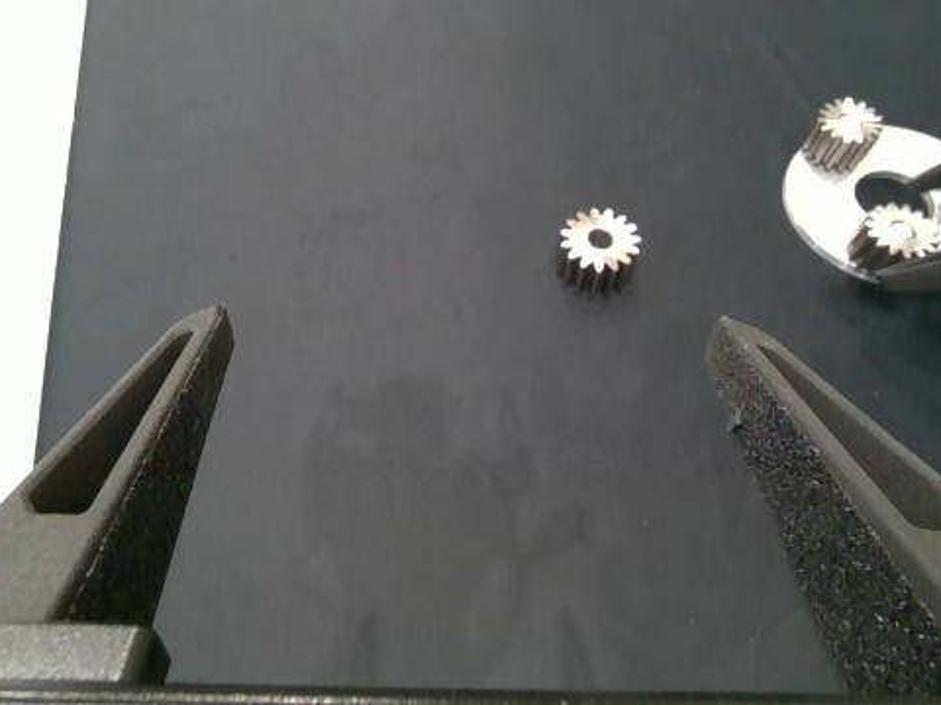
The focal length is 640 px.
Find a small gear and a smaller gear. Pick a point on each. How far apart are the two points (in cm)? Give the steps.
Small gear: pixel (598, 253), depth ≈ 39.8 cm
Smaller gear: pixel (898, 234), depth ≈ 38.4 cm
Difference in the image plane ≈ 18.0 cm
Depth difference = 39.8 − 38.4 = 1.4 cm
Distance = √(difference in the image plane² + depth difference²) = √(18.0² + 1.4²) = 18.1 cm
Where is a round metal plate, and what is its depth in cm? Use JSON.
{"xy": [820, 202], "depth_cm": 44.0}
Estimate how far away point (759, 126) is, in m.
0.488
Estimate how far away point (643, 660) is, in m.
0.319
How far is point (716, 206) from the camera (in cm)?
45.2
